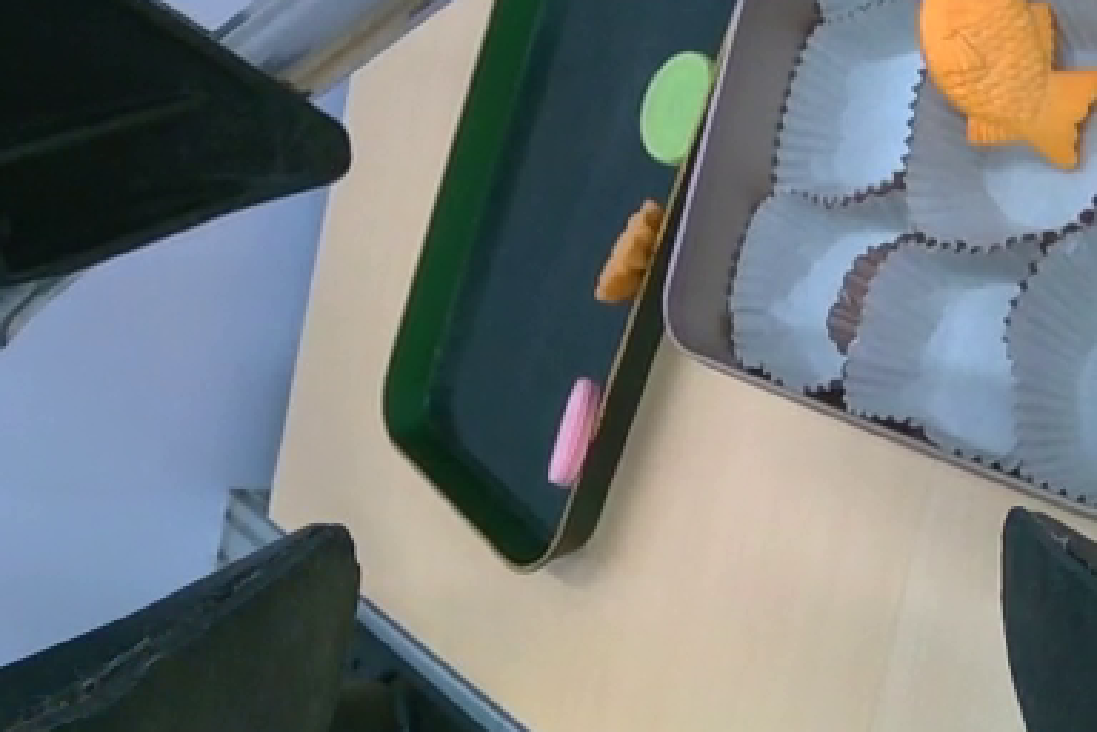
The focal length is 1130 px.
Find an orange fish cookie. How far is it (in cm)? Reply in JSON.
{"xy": [984, 35], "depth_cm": 30.4}
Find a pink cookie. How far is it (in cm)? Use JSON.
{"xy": [584, 404], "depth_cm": 45.2}
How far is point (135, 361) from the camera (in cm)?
70.8
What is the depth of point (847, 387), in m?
0.333
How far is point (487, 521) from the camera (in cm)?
50.0
